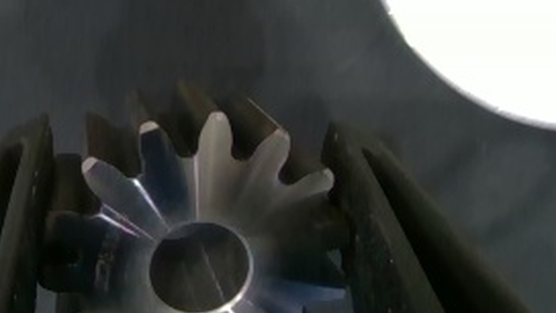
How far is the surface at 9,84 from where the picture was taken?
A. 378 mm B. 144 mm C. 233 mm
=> B
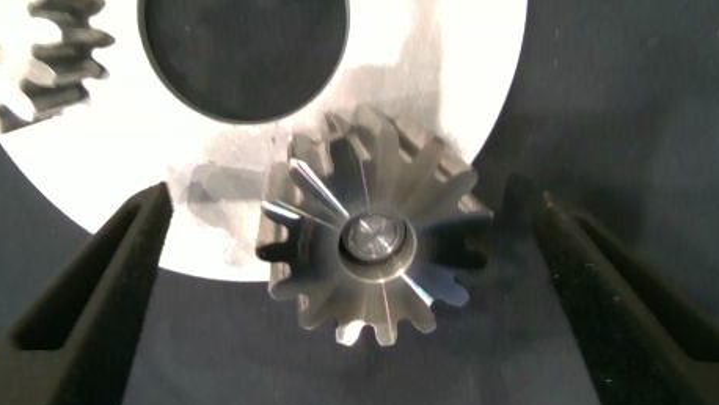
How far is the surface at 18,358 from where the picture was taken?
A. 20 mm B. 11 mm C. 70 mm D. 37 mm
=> C
